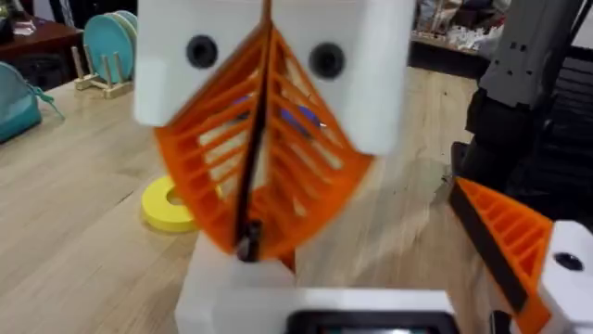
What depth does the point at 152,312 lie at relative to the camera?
293 millimetres

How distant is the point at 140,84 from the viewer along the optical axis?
145 millimetres

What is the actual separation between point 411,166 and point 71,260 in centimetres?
44.8

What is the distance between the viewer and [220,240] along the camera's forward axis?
16.0 cm

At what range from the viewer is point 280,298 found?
0.106m

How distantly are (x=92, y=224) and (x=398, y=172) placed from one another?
40.2 cm

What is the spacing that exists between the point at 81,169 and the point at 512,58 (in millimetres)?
540

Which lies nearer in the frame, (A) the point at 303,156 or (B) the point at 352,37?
(B) the point at 352,37

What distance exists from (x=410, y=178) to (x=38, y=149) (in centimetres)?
52.4

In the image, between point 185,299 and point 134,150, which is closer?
point 185,299

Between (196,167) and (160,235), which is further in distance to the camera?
(160,235)

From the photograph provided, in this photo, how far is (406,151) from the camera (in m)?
0.551

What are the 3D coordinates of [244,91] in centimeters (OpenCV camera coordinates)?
(-2.1, -3.4, 14.5)

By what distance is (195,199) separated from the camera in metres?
0.158

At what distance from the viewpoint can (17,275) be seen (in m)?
0.309

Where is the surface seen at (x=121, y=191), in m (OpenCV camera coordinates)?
(-0.210, 0.026, 0.412)

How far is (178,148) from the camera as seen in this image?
15.4 cm

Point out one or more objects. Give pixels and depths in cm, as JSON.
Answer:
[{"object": "holder", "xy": [233, 288], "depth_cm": 11.5}, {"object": "small dark screw", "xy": [246, 250], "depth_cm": 16.1}]
